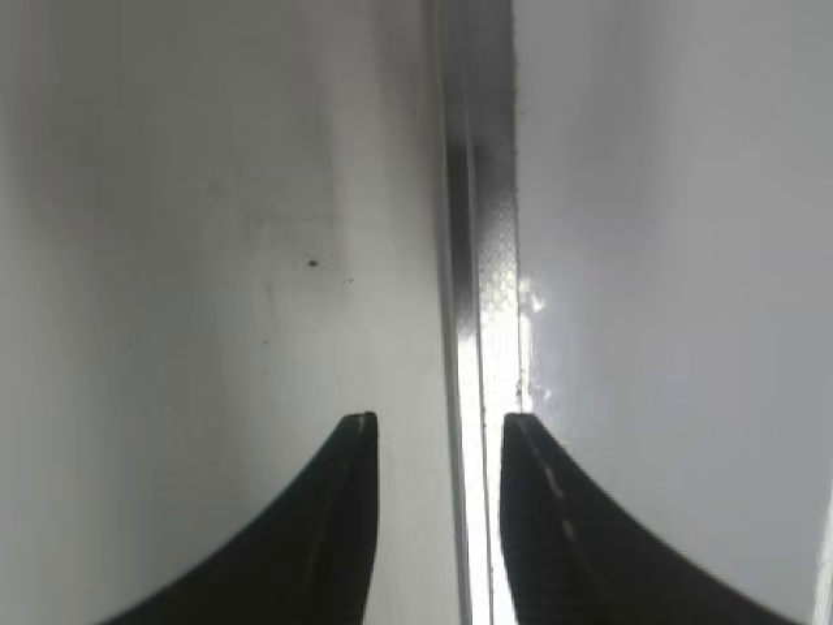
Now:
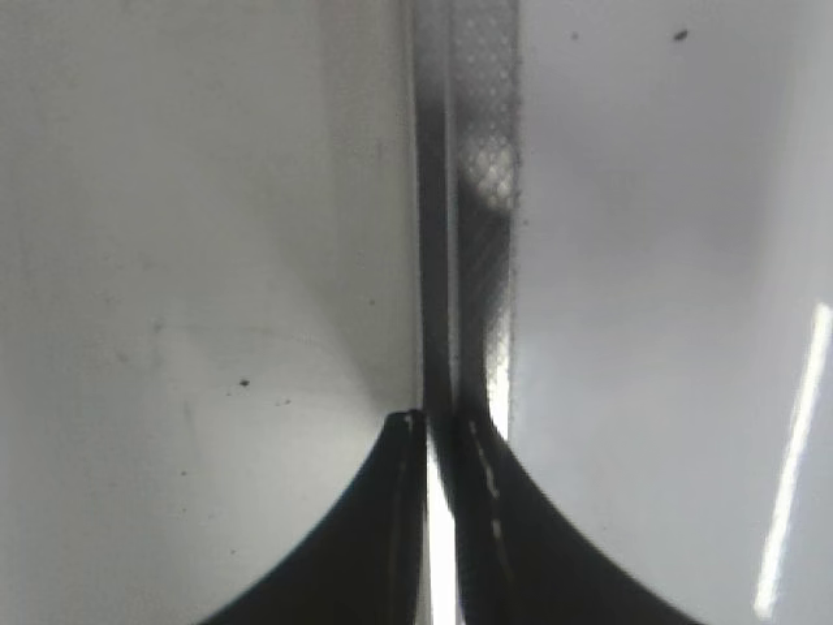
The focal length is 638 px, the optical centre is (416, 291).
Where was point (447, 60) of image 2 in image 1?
out of view
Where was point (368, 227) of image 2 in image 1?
[400, 129]
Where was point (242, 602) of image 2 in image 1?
on the gripper
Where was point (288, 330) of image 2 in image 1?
[340, 213]
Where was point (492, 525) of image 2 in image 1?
on the gripper
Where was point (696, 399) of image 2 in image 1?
[661, 269]
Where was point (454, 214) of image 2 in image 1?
[464, 117]
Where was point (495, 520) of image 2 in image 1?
on the gripper
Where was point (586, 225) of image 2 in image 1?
[565, 125]
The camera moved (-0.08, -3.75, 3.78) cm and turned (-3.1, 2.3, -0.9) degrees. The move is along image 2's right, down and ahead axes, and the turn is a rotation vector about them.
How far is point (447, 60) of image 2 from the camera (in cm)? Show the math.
Same point in image 1: out of view, so can't triangulate
Depth ≈ 11.1 cm
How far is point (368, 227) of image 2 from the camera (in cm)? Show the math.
Same point in image 1: (400, 129)
Lens distortion: small
Without the rotation = (400, 129) rotated by (3.1, -2.3, 0.9) degrees = (377, 91)
Parallax in y = 91 - 227 = -136 px
Pixels from centre = 91 - 291 = -200 px
Depth = (focal length * move down - pixels from centre * move ahead) / parallax = (638 * (-3.75) - (-200) * 3.78) / (-136) = (-2392.5 - (-756)) / (-136) = -1636.5 / (-136) = 12.0 cm
